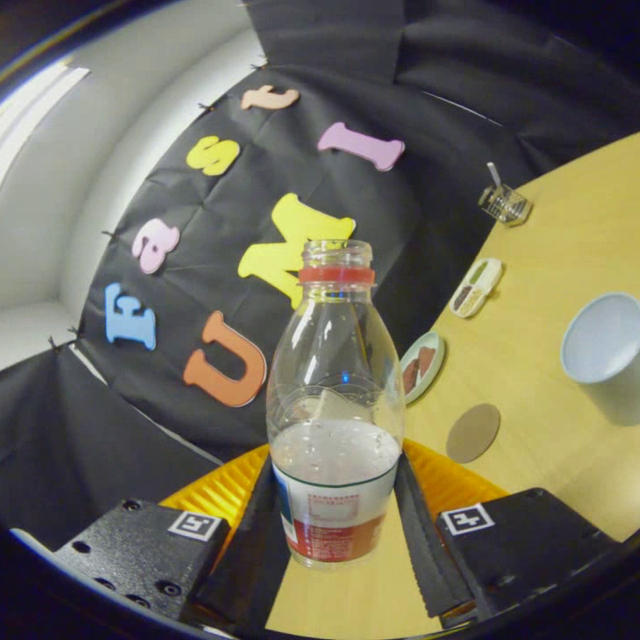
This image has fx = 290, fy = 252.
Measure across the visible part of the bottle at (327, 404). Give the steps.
True size: about 5.4 cm
Edges: (267, 404), (404, 404)
Size in pixels = 404 - 267 = 137 px
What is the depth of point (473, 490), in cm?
8.3
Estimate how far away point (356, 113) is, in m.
0.796
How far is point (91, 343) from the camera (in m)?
1.120
